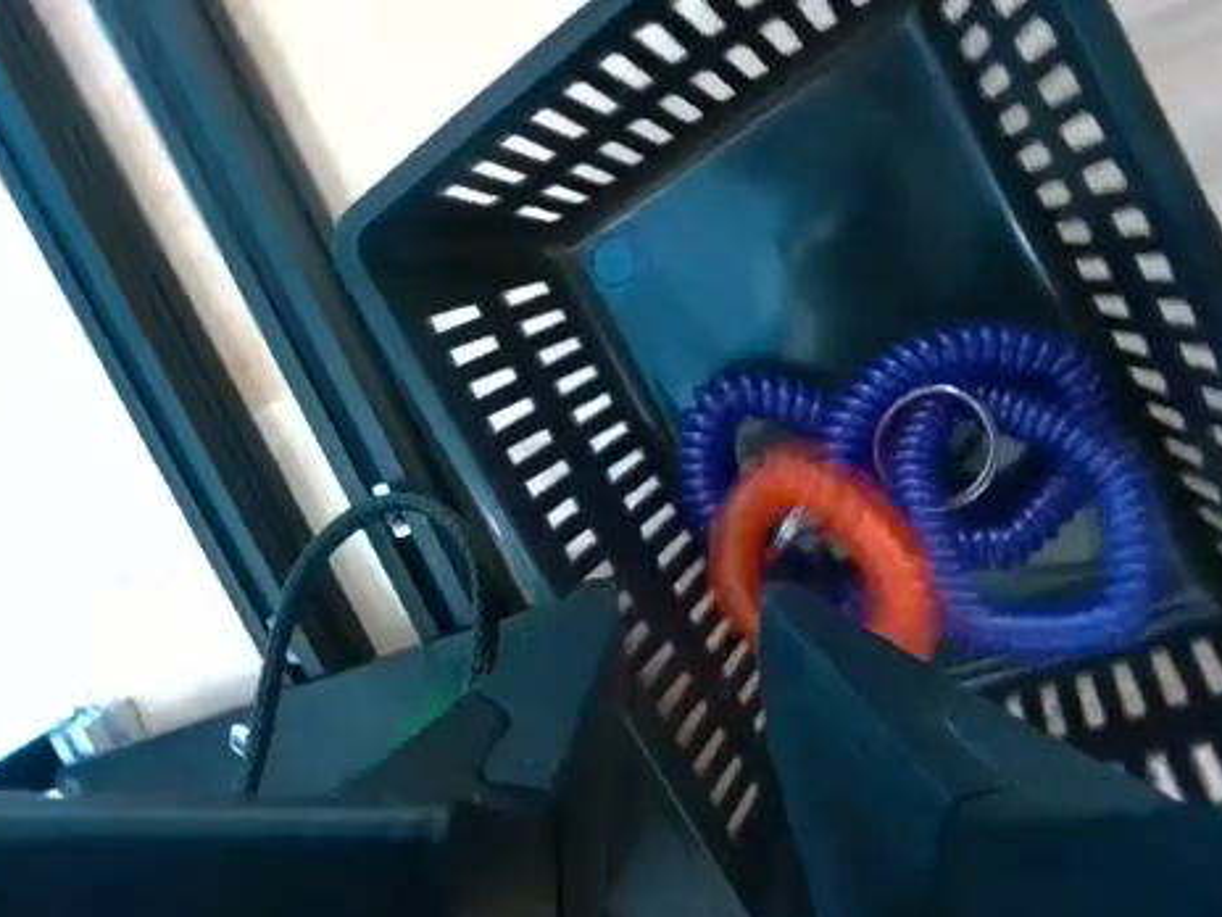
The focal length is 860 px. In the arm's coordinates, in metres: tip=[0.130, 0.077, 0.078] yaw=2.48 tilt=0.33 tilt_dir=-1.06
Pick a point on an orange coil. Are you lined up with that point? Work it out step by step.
Orange coil: at (794, 483)
Where the gripper would land: (752, 512)
Error right in the image: about 0.008 m
Error up in the image: about 0.006 m
Image right, in the arm's axes = (cos(yaw), sin(yaw)) = (cos(2.48), sin(2.48)) = (-0.789, 0.614)
Image up, in the arm's axes = (-sin(yaw), cos(yaw)) = (-0.614, -0.789)
Move = error right * image right + error up * image up = 0.008 * (-0.789, 0.614) + 0.006 * (-0.614, -0.789) = (-0.010, 0.000) m
Goal = tip + move = (0.130, 0.077) + (-0.010, 0.000) = (0.120, 0.077) m
Distance to move = sqrt((-0.010)^2 + 0.000^2) = 0.010 m
Lined up (within 0.02 m)? 0.010 < 0.02, so yes
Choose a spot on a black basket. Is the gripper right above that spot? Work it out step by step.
Black basket: at (788, 180)
Where the gripper would land: (752, 512)
Error right in the image: about 0.003 m
Error up in the image: about 0.063 m
Image right, in the arm's axes = (cos(yaw), sin(yaw)) = (cos(2.48), sin(2.48)) = (-0.789, 0.614)
Image up, in the arm's axes = (-sin(yaw), cos(yaw)) = (-0.614, -0.789)
Move = error right * image right + error up * image up = 0.003 * (-0.789, 0.614) + 0.063 * (-0.614, -0.789) = (-0.041, -0.048) m
Goal = tip + move = (0.130, 0.077) + (-0.041, -0.048) = (0.089, 0.029) m
Distance to move = sqrt((-0.041)^2 + (-0.048)^2) = 0.063 m
Lined up (within 0.02 m)? 0.063 >= 0.02, so no
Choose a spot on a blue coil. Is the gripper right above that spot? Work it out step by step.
Blue coil: at (1086, 628)
Where the gripper would land: (752, 512)
Error right in the image: about 0.058 m
Error up in the image: about -0.014 m
Image right, in the arm's axes = (cos(yaw), sin(yaw)) = (cos(2.48), sin(2.48)) = (-0.789, 0.614)
Image up, in the arm's axes = (-sin(yaw), cos(yaw)) = (-0.614, -0.789)
Move = error right * image right + error up * image up = 0.058 * (-0.789, 0.614) + (-0.014) * (-0.614, -0.789) = (-0.037, 0.047) m
Goal = tip + move = (0.130, 0.077) + (-0.037, 0.047) = (0.093, 0.124) m
Distance to move = sqrt((-0.037)^2 + 0.047^2) = 0.060 m
Lined up (within 0.02 m)? 0.060 >= 0.02, so no
